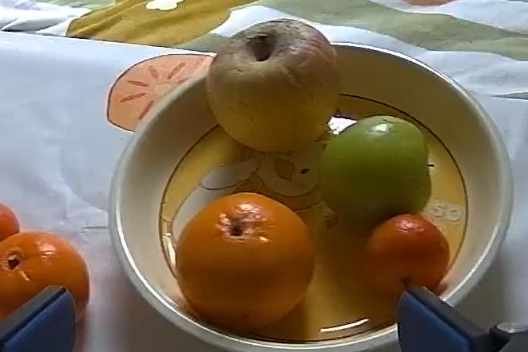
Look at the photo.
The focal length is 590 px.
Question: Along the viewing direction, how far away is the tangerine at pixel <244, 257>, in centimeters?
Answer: 23.6 centimeters

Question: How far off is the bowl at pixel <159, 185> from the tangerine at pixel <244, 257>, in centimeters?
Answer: 10.2 centimeters

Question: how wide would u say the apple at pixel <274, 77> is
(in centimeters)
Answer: 6.8 centimeters

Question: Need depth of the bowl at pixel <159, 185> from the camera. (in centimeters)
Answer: 32.5 centimeters

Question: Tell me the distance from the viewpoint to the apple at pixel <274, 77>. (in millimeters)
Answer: 289 millimeters

